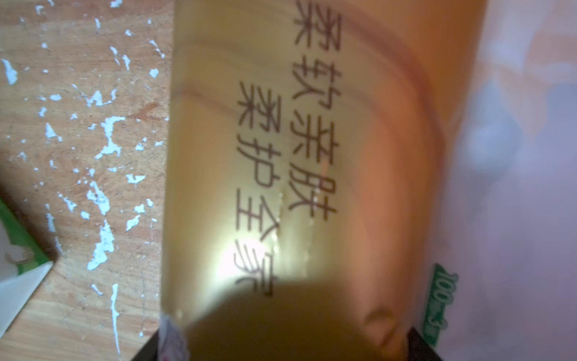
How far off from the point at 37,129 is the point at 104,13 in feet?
0.313

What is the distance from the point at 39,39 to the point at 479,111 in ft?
0.883

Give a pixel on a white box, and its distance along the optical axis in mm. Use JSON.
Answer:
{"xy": [557, 185], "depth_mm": 73}

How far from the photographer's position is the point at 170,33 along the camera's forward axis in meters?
0.155

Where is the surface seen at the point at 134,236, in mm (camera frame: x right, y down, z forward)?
(-107, 36, 175)

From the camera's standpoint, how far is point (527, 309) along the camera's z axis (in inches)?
3.08

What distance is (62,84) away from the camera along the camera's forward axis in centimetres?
17.6

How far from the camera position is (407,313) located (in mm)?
71

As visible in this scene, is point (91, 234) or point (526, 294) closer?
point (526, 294)

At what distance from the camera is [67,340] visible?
0.649 ft

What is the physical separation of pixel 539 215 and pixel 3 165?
322mm

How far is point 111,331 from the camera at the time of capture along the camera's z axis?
7.41 inches

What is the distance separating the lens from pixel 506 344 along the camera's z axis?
0.081 m

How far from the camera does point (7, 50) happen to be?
0.183m

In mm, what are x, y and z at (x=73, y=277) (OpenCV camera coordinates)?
(-162, 68, 191)

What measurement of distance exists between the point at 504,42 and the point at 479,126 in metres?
0.024

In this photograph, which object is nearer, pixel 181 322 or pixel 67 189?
pixel 181 322
